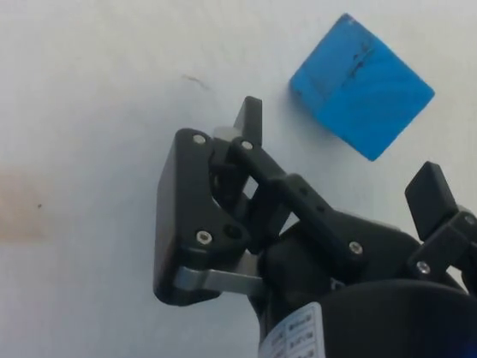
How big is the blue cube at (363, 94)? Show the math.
Actual size: about 6.7 cm
Endpoints: (315, 49), (402, 130)
Size in pixels = sqrt((402 - 315)^2 + (130 - 49)^2) = 119 px
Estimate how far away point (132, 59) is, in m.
0.278
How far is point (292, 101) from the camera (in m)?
0.311
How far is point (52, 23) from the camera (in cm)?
26.1
